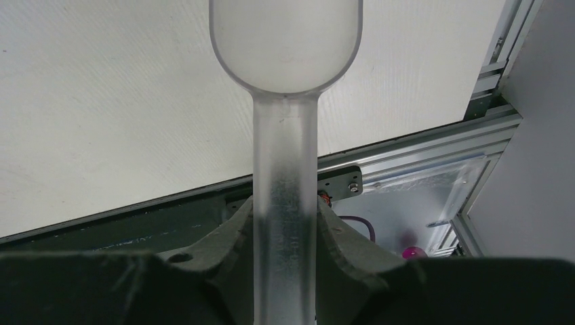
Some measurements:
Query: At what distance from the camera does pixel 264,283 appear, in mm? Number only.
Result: 107
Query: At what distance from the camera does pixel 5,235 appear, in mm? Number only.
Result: 413
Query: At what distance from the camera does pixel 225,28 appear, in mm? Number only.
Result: 96
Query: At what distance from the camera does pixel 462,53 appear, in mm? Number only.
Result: 274
